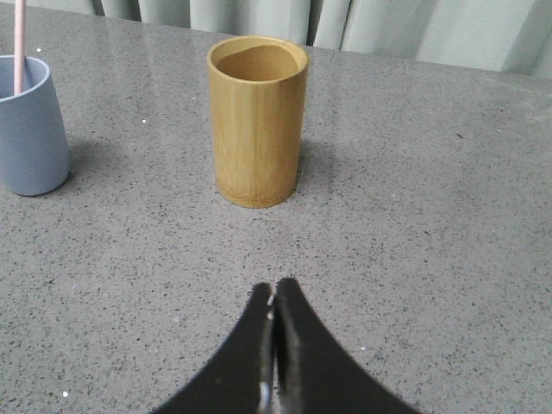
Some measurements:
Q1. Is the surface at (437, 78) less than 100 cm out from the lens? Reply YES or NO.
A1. YES

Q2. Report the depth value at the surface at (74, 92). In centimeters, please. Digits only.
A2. 52.2

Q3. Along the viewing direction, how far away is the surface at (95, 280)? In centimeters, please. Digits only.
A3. 32.7

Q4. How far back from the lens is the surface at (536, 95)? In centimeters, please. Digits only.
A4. 57.6

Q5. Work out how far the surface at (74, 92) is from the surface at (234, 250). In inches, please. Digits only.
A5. 12.5

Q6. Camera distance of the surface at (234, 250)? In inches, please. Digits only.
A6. 14.0

